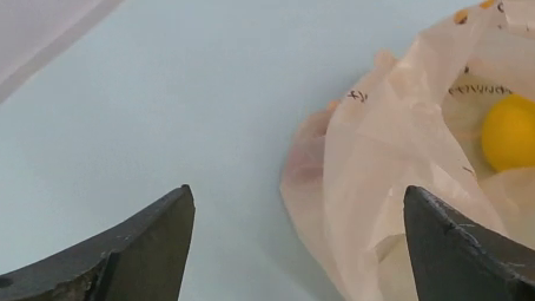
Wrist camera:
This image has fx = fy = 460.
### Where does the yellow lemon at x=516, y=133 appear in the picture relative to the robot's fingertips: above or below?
above

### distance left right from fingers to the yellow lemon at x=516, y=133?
20.9 centimeters right

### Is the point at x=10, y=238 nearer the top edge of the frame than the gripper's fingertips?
no

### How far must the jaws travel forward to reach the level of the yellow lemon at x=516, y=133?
~19.9 centimeters

